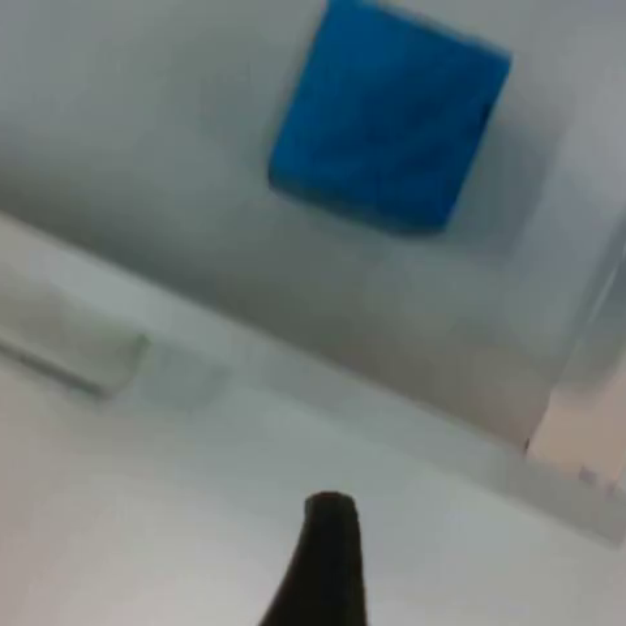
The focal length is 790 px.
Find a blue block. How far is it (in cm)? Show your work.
Location: (393, 103)
Endpoints: (299, 85), (474, 153)
Size in the image = sqrt((474 - 299)^2 + (153 - 85)^2) = 188 px
True size ≈ 5.2 cm
Distance = focal length * true size / size in the image = 790 * 5.2 / 188 = 21.9 cm
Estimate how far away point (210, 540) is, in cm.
25.2
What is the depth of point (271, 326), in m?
0.259
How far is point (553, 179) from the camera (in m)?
0.270
